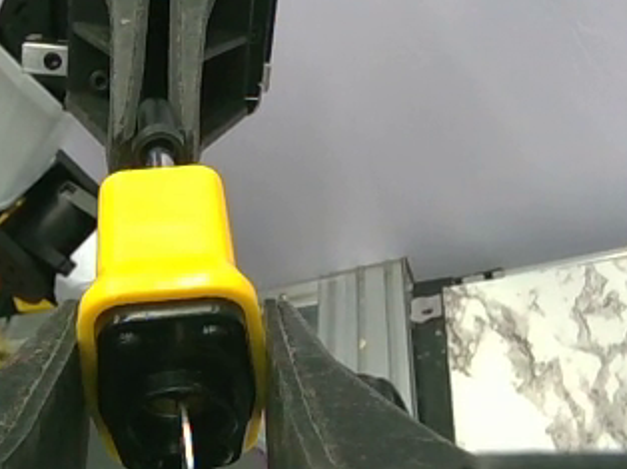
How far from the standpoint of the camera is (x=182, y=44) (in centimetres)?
18.5

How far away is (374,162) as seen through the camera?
2.521ft

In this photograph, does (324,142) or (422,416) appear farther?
(324,142)

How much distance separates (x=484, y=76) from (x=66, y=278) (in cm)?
39.9

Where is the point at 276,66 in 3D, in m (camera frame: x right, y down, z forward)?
(-0.034, -0.151, 0.706)

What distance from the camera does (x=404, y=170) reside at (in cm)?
77.2

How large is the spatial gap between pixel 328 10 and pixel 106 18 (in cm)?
46.9

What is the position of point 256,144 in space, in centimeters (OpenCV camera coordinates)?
(-5.6, -8.8, 76.2)

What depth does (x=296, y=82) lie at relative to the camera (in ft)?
2.348

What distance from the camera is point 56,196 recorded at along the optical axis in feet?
1.845

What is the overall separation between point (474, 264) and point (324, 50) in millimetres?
286

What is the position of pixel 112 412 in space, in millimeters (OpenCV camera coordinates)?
(-31, 27, 117)

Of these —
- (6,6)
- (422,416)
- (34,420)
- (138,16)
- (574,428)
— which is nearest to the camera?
(34,420)

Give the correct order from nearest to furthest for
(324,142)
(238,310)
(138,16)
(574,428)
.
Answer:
(238,310)
(138,16)
(574,428)
(324,142)

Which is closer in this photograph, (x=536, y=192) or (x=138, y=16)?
(x=138, y=16)

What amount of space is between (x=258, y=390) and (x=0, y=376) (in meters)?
0.041

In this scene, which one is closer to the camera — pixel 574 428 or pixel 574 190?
pixel 574 428

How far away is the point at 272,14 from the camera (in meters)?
0.250

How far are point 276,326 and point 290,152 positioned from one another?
2.113 ft

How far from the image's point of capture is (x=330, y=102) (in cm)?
72.8

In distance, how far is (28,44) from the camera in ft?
0.790

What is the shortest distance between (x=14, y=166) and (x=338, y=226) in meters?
0.403

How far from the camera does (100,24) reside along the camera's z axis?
0.225 metres
